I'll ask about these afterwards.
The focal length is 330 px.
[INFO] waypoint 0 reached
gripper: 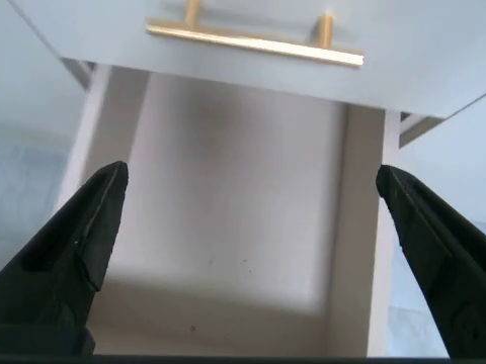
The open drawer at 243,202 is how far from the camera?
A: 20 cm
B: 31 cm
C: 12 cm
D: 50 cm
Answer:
D
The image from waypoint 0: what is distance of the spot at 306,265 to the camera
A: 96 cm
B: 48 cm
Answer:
B
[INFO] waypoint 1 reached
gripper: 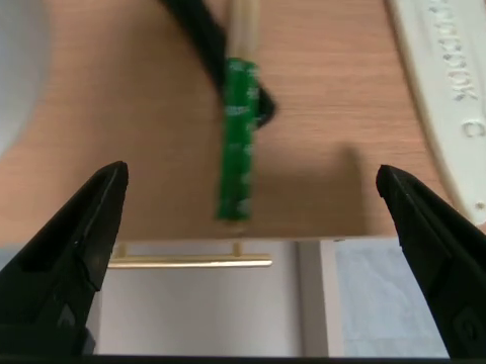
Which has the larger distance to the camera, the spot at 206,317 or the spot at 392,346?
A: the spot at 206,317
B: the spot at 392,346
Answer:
B
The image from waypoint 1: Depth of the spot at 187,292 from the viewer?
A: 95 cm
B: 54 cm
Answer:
B
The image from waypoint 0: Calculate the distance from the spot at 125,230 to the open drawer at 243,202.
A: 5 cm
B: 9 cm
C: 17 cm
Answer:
C
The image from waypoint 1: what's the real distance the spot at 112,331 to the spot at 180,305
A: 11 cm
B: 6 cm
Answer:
A
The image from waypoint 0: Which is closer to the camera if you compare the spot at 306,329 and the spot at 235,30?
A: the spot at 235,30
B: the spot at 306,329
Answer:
A
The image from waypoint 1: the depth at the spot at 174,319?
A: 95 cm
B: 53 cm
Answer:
B
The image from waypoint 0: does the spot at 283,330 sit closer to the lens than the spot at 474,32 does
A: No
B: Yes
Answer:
A
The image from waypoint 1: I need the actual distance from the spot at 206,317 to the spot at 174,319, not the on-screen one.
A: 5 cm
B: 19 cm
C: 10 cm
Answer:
A
